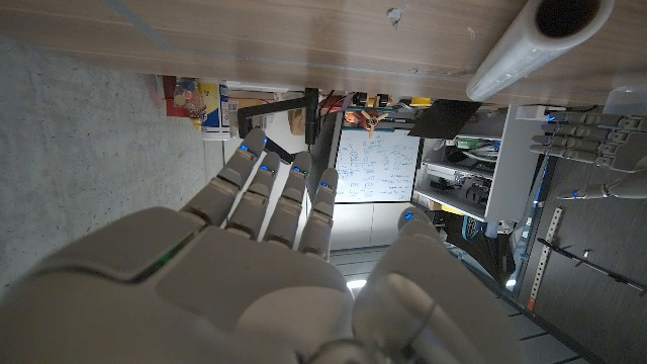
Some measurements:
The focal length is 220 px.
the roll depth (from camera): 0.17 m
